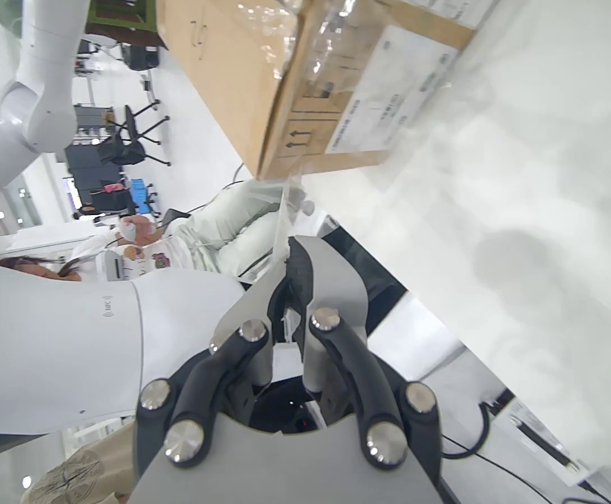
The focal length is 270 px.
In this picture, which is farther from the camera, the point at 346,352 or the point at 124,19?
the point at 124,19

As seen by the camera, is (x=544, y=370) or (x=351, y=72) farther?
(x=544, y=370)

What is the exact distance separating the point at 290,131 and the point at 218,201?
0.844m

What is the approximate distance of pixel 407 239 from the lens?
31.0 cm

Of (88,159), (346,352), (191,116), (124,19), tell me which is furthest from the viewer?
(88,159)

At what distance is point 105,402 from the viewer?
0.333 meters

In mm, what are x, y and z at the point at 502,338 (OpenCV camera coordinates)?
(190, 84, 251)

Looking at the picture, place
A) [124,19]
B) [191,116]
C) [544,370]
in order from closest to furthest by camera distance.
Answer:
[544,370] < [124,19] < [191,116]

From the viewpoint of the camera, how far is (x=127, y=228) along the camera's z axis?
899mm

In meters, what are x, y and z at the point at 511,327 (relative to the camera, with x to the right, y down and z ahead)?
(0.192, 0.070, 0.242)

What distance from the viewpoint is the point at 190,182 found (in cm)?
275.6

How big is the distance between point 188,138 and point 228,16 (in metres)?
2.793

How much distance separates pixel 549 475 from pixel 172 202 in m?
4.099

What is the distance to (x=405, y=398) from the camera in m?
0.068

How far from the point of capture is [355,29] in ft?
0.499

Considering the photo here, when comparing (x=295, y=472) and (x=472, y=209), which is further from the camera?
(x=472, y=209)

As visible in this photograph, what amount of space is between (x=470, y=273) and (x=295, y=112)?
8.73 inches

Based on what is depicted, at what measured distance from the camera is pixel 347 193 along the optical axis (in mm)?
363

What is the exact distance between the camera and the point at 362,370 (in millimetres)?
71

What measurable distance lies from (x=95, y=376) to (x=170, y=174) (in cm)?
359.1

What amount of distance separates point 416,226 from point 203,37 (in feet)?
0.911

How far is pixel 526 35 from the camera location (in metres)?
0.181

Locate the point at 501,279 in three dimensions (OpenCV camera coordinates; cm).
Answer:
(17.9, 2.5, 24.0)
